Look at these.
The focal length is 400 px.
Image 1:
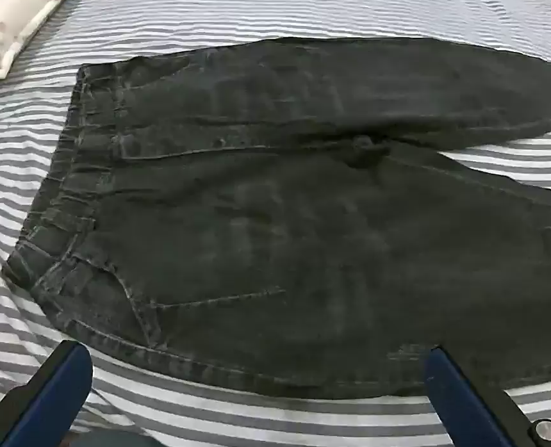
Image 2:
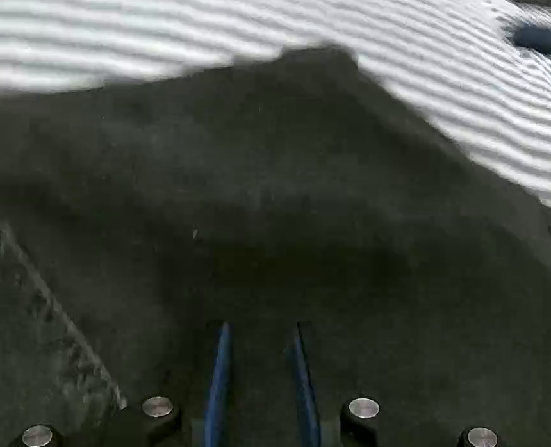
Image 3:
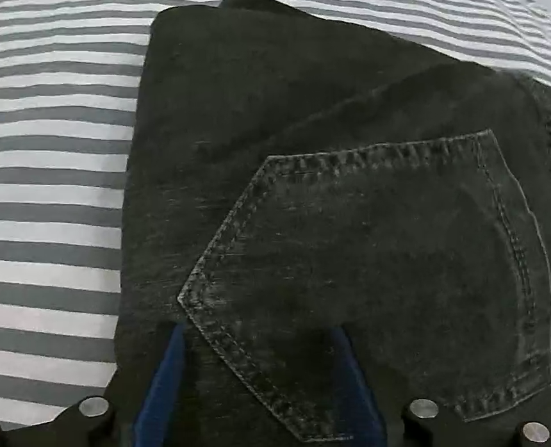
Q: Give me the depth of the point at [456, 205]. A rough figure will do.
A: The camera sees the point at [456, 205] at a depth of 14cm.
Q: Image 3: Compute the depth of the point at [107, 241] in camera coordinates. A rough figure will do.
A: The picture puts the point at [107, 241] at a depth of 13cm.
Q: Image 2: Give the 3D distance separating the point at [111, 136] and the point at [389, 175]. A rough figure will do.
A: A straight line from the point at [111, 136] to the point at [389, 175] would be 12cm long.
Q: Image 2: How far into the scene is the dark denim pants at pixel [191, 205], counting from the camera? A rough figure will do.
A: The dark denim pants at pixel [191, 205] lie at roughly 14cm from the camera.
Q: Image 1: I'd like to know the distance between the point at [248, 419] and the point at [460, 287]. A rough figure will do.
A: Taking depth into account, the point at [248, 419] and the point at [460, 287] are 20cm apart.
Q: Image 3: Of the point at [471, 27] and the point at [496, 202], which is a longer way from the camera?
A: As for the point at [471, 27] and the point at [496, 202], the farther away is the point at [471, 27].
